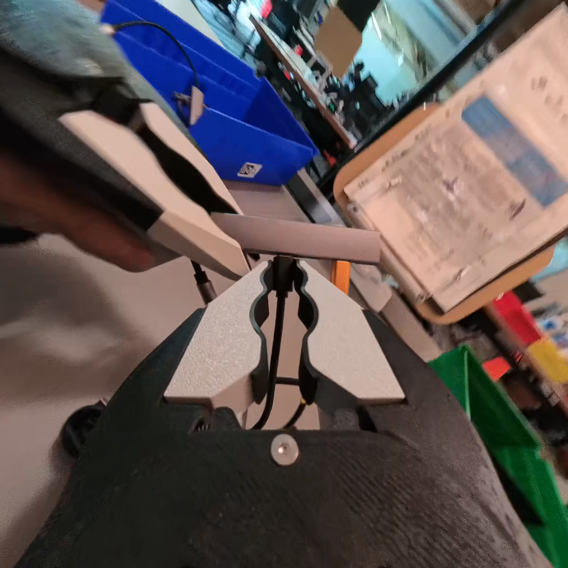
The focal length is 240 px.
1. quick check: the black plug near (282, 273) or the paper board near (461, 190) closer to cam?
The black plug is closer to the camera.
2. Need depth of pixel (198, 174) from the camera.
About 13.4 cm from the camera.
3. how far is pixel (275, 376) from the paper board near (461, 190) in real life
It comes to 45.5 cm.
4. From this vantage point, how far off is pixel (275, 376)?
It's roughly 13.7 cm from the lens.
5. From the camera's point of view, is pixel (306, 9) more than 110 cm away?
Yes
